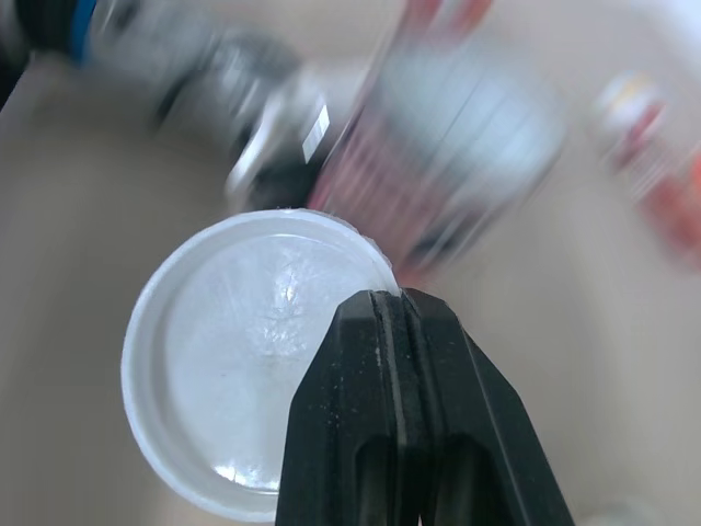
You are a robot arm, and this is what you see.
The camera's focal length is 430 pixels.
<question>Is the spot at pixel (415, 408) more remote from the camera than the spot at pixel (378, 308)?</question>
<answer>No</answer>
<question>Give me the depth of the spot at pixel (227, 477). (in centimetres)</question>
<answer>Roughly 9.7 centimetres from the viewpoint.</answer>
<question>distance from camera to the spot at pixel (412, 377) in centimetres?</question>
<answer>It's about 6.5 centimetres away.</answer>
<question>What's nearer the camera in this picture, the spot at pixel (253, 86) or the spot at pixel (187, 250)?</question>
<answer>The nearer one is the spot at pixel (187, 250).</answer>
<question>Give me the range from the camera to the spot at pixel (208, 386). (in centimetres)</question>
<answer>The depth is 10.1 centimetres.</answer>
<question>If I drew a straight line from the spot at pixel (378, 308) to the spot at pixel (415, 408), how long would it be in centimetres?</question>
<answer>Close to 2.5 centimetres.</answer>
